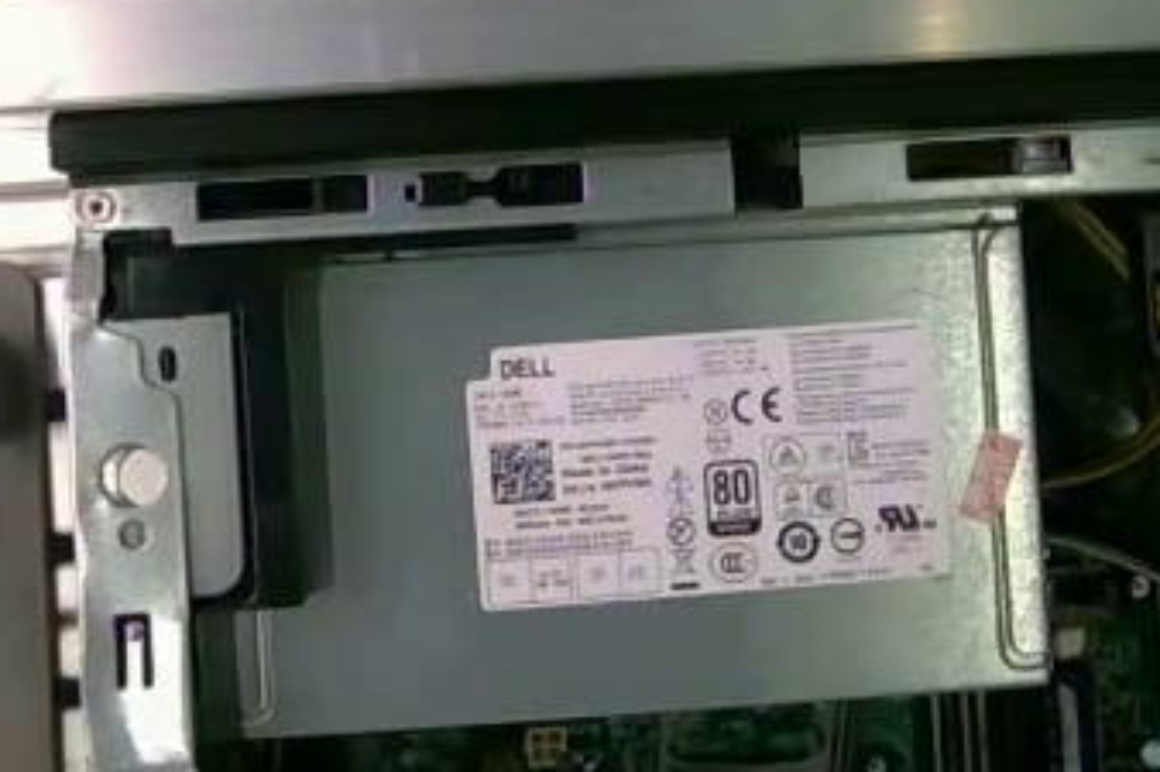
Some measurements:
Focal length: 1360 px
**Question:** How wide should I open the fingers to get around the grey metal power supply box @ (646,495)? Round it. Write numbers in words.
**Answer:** Three inches.

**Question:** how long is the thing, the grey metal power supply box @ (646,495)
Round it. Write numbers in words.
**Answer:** Four inches.

